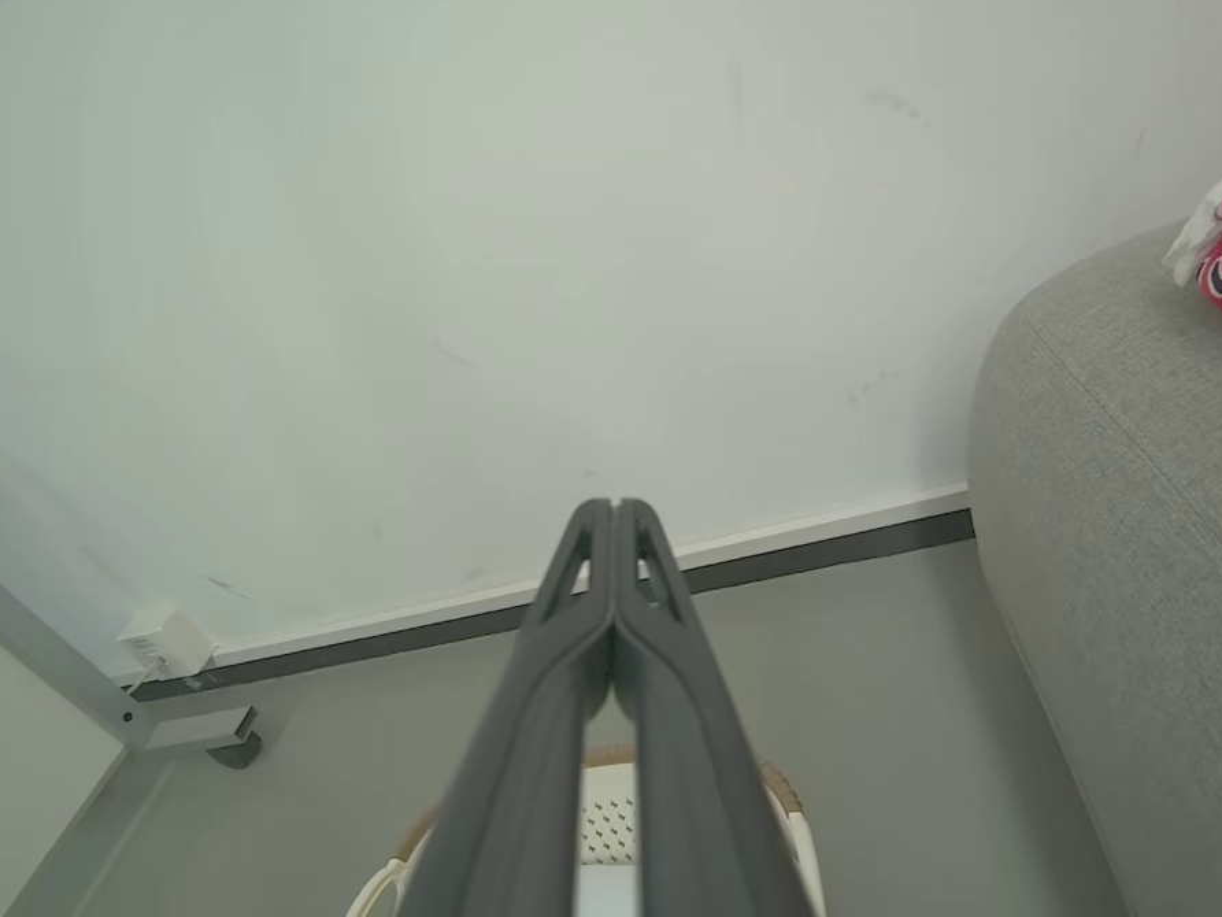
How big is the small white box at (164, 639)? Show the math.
True size ≈ 11.0 cm
Edges: (140, 615), (197, 672)
Apparent size = √((197 − 140)² + (672 − 615)²) = 81 px
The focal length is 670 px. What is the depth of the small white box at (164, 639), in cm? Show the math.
Depth = focal length × true size ÷ apparent size = 670 × 11.0 ÷ 81 = 91.0 cm
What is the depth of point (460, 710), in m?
0.785
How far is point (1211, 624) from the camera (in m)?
0.231
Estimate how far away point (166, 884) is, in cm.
74.4
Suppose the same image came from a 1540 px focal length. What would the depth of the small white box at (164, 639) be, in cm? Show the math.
Depth = focal length × true size ÷ apparent size = 1540 × 11.0 ÷ 81 = 209.1 cm
